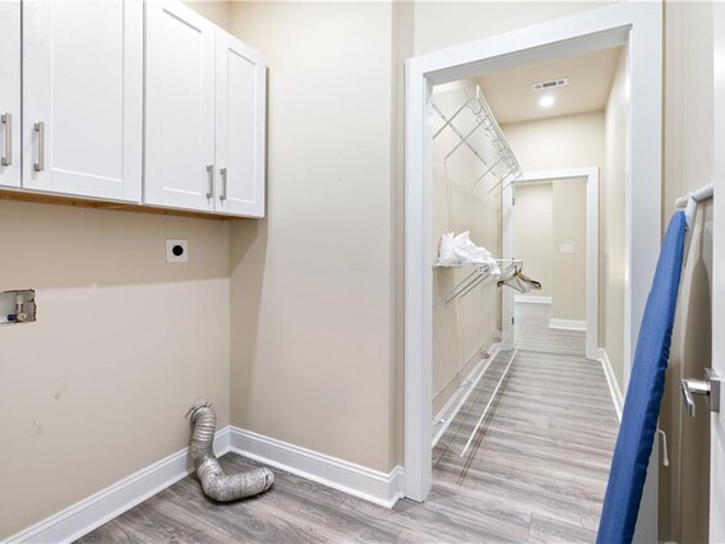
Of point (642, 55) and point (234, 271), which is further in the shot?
point (234, 271)

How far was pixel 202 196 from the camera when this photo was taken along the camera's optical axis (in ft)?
5.92

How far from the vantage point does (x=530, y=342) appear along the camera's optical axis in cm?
523

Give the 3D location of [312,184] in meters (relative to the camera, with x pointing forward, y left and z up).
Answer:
(2.01, 0.27, 0.47)

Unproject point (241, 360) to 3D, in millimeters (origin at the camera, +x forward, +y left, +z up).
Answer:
(2304, 736, -543)

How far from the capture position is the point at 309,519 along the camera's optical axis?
68.0 inches

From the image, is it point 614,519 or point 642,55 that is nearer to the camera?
point 614,519

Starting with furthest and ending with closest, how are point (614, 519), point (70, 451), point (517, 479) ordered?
point (517, 479)
point (70, 451)
point (614, 519)

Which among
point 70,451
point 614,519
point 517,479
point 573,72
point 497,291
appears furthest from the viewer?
point 497,291

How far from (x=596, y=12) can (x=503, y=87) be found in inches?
103

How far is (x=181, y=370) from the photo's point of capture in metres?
2.07

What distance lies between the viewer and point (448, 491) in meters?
1.95

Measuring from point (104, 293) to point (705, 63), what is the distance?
2300 mm

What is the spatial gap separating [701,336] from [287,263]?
1.75 m

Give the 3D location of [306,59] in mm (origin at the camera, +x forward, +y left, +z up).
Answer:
(2023, 298, 1143)

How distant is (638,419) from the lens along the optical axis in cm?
82

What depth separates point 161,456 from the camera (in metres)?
1.97

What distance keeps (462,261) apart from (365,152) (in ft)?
3.09

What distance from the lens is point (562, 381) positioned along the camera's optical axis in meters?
3.68

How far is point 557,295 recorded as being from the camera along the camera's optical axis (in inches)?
239

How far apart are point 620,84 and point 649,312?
113 inches

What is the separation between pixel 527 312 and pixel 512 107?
460 centimetres

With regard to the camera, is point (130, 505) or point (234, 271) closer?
point (130, 505)
